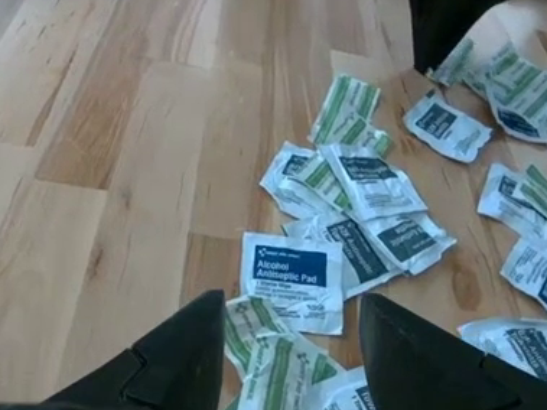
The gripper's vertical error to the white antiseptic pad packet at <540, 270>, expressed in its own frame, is 2.2 in down.
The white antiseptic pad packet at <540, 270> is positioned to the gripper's right.
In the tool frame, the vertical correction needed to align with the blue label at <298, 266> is 1.5 in down.
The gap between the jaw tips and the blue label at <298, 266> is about 5.1 in.
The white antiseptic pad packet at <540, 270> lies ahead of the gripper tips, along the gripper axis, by 6.0 in.
